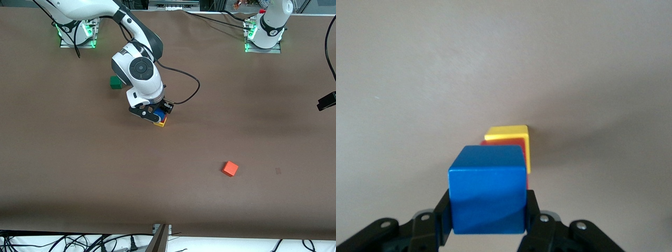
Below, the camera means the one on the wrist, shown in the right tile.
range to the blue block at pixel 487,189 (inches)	5.2
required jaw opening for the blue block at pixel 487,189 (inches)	2.0
